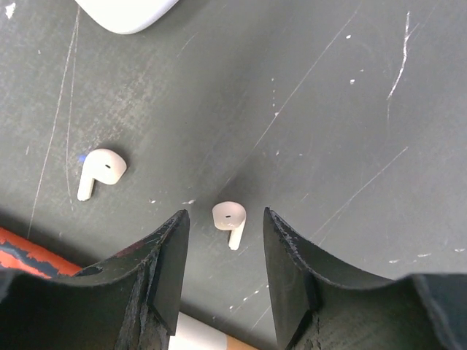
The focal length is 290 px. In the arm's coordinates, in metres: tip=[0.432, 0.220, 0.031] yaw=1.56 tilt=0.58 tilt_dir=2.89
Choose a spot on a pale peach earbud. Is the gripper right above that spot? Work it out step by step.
Pale peach earbud: pixel (229, 214)
Spot straight below the gripper: (226, 215)
Gap right in the image ≈ 0.002 m
Gap up in the image ≈ 0.001 m
Image right, in the arm's axes = (cos(yaw), sin(yaw)) = (cos(1.56), sin(1.56)) = (0.011, 1.000)
Image up, in the arm's axes = (-sin(yaw), cos(yaw)) = (-1.000, 0.011)
Move = gap right · image right + gap up · image up = 0.002 · (0.011, 1.000) + 0.001 · (-1.000, 0.011) = (-0.001, 0.002) m
Target = tip + move = (0.432, 0.220) + (-0.001, 0.002) = (0.431, 0.222) m
Distance to move = √((-0.001)² + 0.002²) = 0.002 m
Lined up (within 0.02 m)? 0.002 < 0.02, so yes
